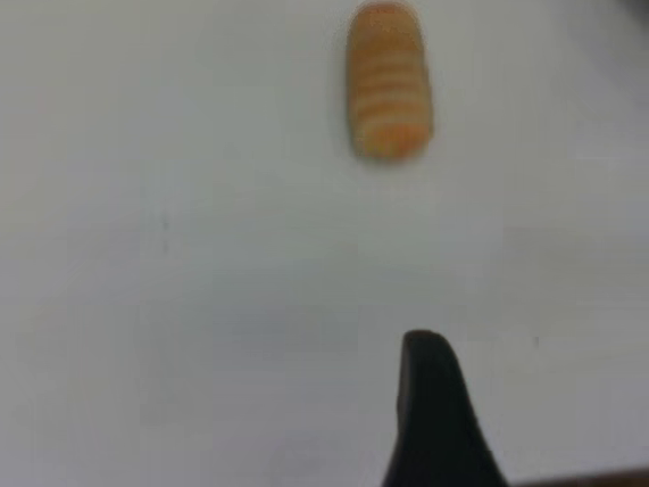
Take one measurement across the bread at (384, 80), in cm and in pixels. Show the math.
Actual span ≈ 6.2 cm
Edge pixels: (348, 80), (427, 80)
Span in the image = 427 − 348 = 79 px
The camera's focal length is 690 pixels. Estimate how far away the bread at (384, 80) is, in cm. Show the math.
Depth = focal length × actual span / span in the image = 690 × 6.2 / 79 = 54.2 cm
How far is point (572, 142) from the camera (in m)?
0.549
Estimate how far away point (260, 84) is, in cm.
58.2
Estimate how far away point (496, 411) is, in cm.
44.4
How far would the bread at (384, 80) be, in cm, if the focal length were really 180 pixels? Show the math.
Depth = focal length × actual span / span in the image = 180 × 6.2 / 79 = 14.1 cm
